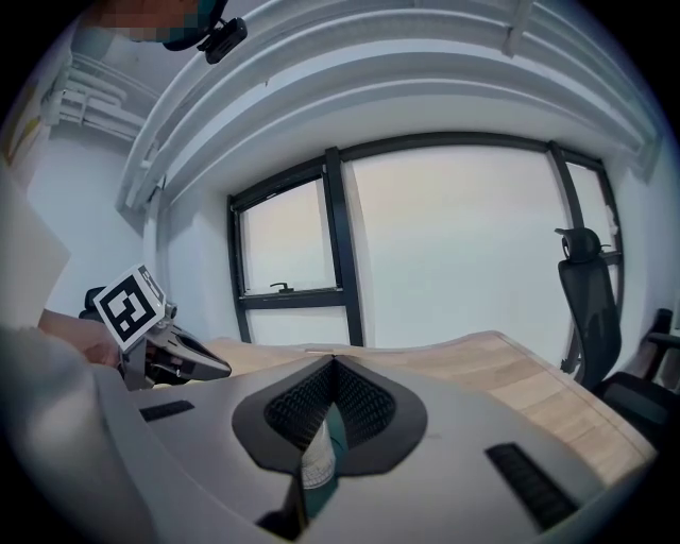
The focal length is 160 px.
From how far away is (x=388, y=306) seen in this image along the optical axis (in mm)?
849

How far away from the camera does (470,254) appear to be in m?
0.707

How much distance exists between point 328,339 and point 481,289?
3.004 ft

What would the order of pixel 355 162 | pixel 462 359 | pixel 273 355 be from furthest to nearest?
pixel 355 162
pixel 273 355
pixel 462 359

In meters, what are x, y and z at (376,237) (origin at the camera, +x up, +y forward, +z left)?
(0.206, 0.845, -0.206)

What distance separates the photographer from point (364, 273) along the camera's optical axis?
874 mm

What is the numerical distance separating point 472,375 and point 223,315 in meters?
1.293

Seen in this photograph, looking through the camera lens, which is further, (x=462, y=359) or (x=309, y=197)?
(x=309, y=197)

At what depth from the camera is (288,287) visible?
3.300 feet

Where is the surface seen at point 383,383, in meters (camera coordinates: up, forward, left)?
(-0.054, 0.070, -0.022)

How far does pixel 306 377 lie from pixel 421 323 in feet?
2.907

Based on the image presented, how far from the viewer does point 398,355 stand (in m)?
0.458

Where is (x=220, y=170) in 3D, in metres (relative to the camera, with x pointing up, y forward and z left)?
(0.658, 0.767, 0.739)

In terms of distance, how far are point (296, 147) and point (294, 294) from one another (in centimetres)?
85.6

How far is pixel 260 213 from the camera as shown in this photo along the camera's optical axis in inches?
40.52

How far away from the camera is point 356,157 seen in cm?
82.4

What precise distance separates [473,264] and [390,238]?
1.546 feet

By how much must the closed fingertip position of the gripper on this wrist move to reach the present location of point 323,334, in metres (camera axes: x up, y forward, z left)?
(-0.301, 0.831, 0.084)

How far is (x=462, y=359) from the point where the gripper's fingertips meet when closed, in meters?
0.460

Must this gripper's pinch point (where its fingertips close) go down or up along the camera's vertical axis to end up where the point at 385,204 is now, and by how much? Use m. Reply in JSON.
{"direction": "up", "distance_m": 0.442}

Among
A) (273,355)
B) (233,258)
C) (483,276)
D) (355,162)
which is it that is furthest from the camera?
(233,258)

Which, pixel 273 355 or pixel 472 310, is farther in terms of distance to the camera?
pixel 472 310

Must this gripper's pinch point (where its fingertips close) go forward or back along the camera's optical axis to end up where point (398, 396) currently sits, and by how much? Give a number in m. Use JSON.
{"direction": "back", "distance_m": 0.048}

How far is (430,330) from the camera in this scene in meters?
0.789

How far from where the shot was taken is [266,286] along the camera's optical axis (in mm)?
1057

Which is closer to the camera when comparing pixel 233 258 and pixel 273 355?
pixel 273 355

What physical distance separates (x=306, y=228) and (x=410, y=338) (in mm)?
878
